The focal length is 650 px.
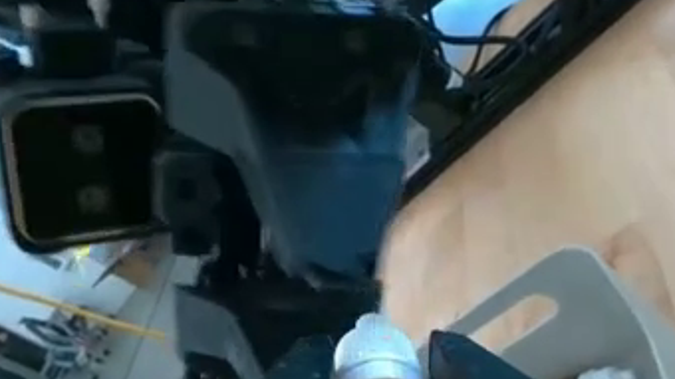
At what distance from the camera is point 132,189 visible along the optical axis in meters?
0.195

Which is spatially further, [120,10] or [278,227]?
[120,10]

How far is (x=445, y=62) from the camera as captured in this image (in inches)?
24.46

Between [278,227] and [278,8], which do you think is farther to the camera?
[278,8]

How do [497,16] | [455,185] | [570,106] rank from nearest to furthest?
1. [570,106]
2. [455,185]
3. [497,16]

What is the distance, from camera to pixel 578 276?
28.5 cm

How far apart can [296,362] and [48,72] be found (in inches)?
5.22

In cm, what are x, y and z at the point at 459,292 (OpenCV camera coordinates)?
(9.2, 7.8, 48.4)

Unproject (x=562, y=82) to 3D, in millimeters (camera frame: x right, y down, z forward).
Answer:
(180, -85, 528)

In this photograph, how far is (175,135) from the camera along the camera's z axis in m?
0.189

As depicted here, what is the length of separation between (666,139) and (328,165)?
32.8cm

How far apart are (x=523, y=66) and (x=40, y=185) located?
0.456 m

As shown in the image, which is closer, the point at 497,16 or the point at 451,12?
the point at 497,16

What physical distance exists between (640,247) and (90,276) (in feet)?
16.986

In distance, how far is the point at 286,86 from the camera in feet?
0.491

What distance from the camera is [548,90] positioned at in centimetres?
54.1

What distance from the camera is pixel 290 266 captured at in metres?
0.111

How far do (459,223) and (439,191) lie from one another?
6.6 cm

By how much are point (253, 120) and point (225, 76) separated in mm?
13

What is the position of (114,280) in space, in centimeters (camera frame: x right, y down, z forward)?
(-180.7, 73.9, 509.1)

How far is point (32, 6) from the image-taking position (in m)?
0.209

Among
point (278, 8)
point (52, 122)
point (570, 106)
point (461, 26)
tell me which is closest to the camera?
point (278, 8)

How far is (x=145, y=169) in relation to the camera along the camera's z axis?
0.195m
